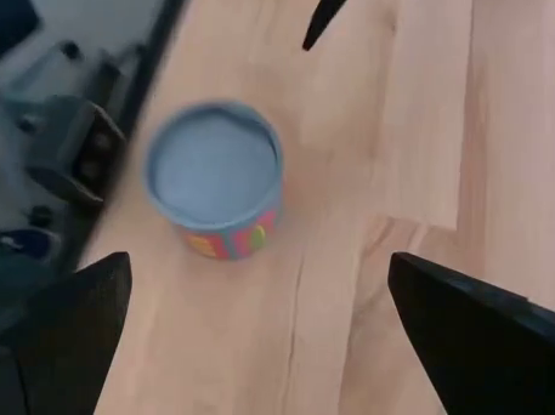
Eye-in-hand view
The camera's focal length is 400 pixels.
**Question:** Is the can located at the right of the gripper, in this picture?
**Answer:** No.

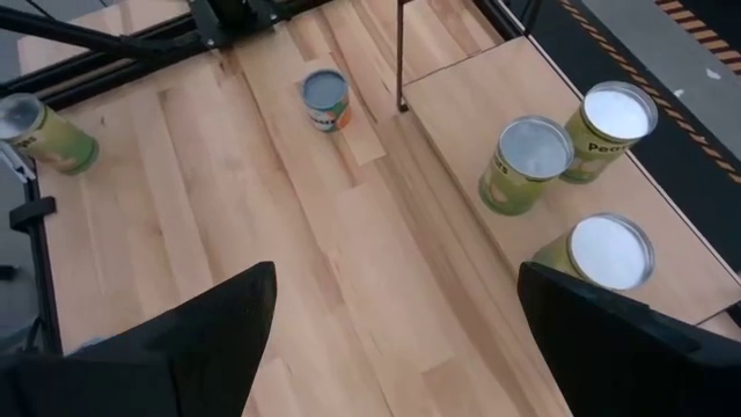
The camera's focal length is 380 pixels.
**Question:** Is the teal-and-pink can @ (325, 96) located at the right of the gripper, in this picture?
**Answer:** No.

